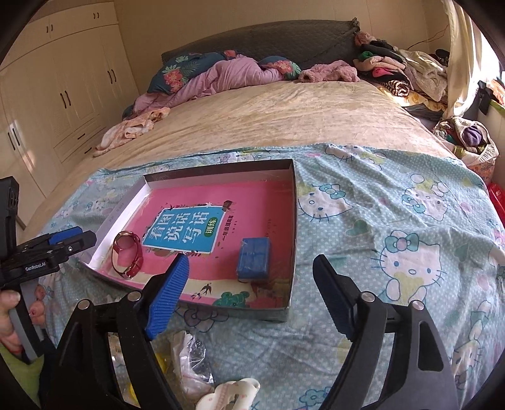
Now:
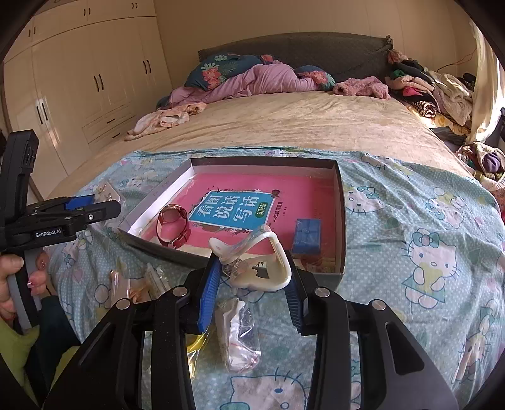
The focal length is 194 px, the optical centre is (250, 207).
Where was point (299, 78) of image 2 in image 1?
[263, 70]
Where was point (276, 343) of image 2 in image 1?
[232, 372]
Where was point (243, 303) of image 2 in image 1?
[190, 337]
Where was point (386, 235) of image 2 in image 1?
[353, 244]
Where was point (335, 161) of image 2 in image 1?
[291, 160]
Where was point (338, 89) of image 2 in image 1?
[304, 76]
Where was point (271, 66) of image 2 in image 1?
[233, 61]
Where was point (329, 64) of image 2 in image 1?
[294, 52]
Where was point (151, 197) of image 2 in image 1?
[107, 222]
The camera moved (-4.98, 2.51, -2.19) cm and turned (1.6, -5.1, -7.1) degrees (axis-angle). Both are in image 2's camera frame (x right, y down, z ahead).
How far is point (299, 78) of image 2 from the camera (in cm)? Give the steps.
Match in image 1: (263, 70)
Lens distortion: too large to triangulate
Estimated depth: about 121.8 cm
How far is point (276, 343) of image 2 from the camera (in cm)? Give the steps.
Match in image 1: (232, 372)
Lens distortion: too large to triangulate
Estimated depth: about 14.8 cm
